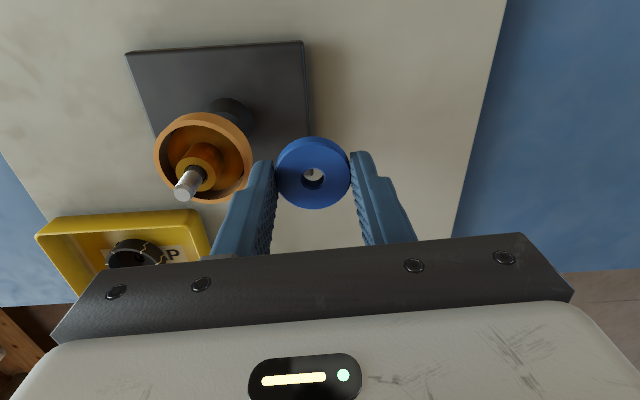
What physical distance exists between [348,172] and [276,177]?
37 millimetres

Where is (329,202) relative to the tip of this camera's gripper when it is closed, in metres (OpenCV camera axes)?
(0.009, 0.016, 0.001)

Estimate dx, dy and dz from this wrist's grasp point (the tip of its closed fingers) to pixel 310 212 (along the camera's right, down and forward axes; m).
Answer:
(-0.006, 0.028, 0.156)

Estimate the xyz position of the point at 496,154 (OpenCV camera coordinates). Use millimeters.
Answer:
(175, -45, 302)

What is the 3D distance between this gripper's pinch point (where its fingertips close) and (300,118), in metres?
0.10

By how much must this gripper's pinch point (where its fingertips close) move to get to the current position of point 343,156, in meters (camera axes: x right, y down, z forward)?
(0.015, -0.007, -0.013)

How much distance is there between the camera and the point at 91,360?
58 mm

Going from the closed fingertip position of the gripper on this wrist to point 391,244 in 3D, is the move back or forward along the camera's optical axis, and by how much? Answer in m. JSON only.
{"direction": "back", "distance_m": 0.086}

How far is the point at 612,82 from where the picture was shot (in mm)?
267

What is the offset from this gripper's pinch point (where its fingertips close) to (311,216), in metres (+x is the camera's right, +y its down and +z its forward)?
(-0.005, 0.032, 0.158)

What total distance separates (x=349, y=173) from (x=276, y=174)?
0.04 meters

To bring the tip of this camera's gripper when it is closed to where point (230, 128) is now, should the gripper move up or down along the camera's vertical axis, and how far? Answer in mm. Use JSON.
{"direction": "up", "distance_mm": 27}

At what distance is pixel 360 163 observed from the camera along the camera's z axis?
144 millimetres

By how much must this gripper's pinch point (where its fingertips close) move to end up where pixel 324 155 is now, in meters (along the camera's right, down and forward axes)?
(0.006, -0.007, -0.014)

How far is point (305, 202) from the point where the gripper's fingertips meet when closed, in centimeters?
1.7

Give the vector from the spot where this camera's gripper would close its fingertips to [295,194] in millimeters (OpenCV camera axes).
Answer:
(-9, 12, -2)

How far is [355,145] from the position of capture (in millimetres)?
279

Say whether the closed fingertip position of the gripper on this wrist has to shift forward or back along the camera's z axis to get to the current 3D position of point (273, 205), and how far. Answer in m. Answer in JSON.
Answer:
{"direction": "back", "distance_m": 0.019}

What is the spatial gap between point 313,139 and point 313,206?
0.122 feet

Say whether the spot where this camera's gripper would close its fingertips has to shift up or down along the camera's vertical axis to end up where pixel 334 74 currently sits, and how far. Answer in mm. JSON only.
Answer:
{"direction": "up", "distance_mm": 86}
